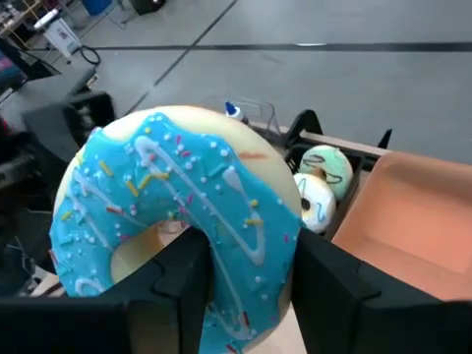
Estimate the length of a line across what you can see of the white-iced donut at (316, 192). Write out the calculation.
Actual size ≈ 7.3 cm
Opposite edges: (311, 175), (323, 230)
Size in pixels = √((323 - 311)² + (230 - 175)²) = 56 px
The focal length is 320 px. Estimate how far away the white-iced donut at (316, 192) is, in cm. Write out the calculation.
Depth = focal length · actual size / size in pixels = 320 · 7.3 / 56 = 41.7 cm
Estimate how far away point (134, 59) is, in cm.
380.2
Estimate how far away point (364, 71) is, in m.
1.88
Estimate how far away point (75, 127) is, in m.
0.18
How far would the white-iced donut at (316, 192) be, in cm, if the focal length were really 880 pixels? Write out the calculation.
Depth = focal length · actual size / size in pixels = 880 · 7.3 / 56 = 114.7 cm
